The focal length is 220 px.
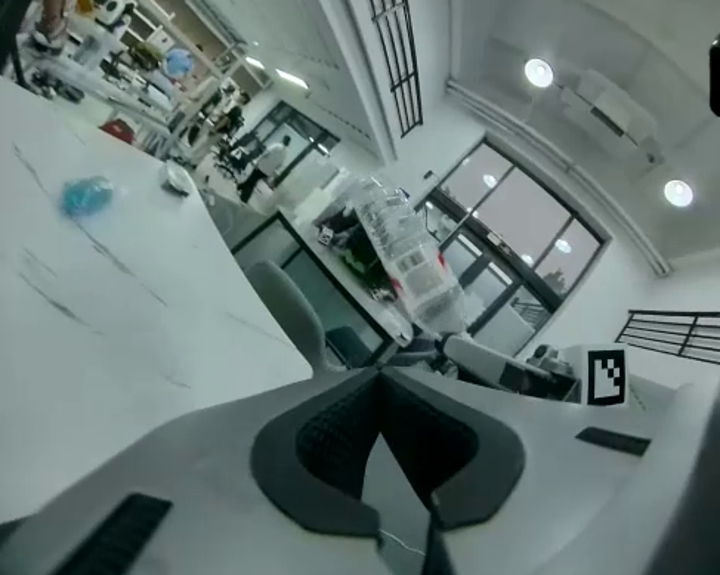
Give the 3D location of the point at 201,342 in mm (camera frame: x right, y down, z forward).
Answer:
(-207, 75, 264)

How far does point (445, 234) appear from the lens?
13.782 feet

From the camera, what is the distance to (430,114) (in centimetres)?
398.7

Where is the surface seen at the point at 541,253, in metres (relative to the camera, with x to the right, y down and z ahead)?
(3.593, -0.594, 3.629)

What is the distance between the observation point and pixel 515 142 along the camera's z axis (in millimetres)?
3375

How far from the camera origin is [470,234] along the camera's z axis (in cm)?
405.6

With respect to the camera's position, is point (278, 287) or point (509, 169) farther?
point (509, 169)

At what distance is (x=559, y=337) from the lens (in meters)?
3.275

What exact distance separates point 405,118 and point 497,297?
4.008m

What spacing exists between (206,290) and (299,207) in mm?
4407

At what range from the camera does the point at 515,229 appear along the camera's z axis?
12.436 ft

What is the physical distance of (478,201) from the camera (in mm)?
4008

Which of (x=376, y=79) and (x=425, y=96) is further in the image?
(x=425, y=96)

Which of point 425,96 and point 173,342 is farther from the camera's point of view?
point 425,96

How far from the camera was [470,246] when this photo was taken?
405.8cm

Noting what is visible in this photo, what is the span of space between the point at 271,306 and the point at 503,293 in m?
4.464

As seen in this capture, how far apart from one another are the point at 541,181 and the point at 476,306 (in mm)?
3050

